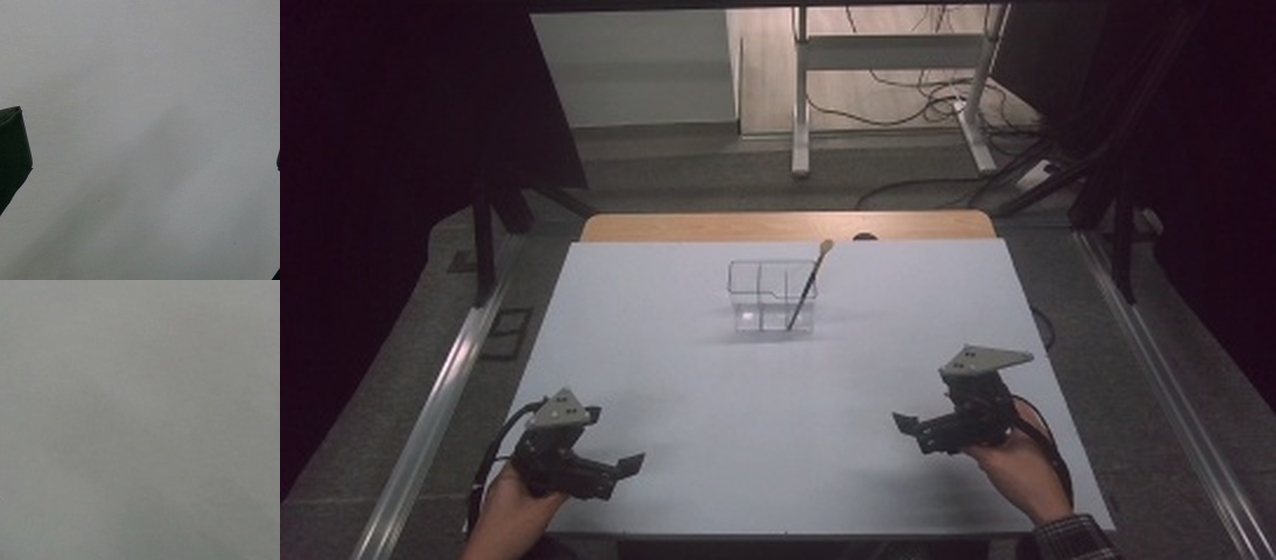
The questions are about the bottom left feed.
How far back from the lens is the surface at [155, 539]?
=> It's roughly 17.3 cm from the lens.
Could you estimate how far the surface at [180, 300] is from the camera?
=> 23.4 cm.
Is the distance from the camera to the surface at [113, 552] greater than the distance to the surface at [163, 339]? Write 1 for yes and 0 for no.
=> 0
